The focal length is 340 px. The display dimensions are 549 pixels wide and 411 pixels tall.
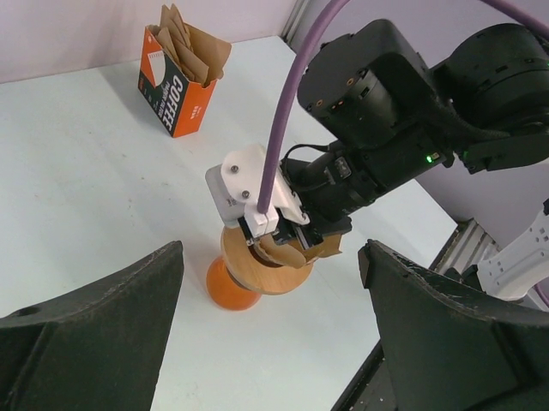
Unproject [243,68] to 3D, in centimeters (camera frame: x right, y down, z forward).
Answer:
(-8.2, -33.2, 79.6)

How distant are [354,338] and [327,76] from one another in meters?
0.472

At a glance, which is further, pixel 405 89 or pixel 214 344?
pixel 214 344

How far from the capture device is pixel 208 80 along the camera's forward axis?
53.9cm

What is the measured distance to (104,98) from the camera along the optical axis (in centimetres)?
59.0

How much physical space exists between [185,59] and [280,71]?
37.9 cm

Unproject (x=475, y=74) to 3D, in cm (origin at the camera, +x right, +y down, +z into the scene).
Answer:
(12.6, -8.5, 21.1)

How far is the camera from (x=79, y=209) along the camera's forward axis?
0.475 meters

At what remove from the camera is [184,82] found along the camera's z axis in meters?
0.519

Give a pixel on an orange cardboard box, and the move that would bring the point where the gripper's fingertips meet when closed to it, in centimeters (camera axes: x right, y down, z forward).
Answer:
(176, 98), offset (-16.6, -19.8, 40.3)

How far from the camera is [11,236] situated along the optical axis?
0.422 metres

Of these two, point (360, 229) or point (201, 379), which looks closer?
point (201, 379)

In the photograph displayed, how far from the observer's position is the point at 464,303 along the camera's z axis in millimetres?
79

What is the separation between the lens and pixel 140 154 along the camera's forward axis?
0.561 metres

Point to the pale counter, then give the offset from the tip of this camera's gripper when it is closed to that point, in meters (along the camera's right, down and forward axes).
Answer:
[86,188], offset (-0.282, -0.046, 0.344)

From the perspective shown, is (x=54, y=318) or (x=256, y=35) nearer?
(x=54, y=318)

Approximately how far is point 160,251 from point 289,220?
153 mm

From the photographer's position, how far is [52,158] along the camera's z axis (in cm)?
49.5

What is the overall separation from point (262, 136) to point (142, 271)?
625 mm
